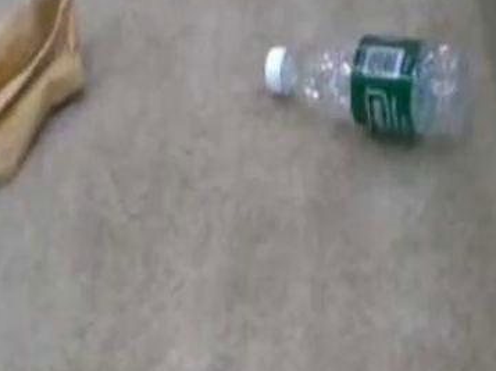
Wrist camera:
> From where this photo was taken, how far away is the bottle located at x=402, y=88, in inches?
Somewhere near 21.5 in.
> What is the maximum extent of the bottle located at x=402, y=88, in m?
Estimated 0.181 m.
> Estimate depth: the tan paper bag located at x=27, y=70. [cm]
67.8 cm, roughly.
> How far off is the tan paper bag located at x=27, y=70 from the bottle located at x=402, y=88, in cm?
Around 36.1 cm, point to point.
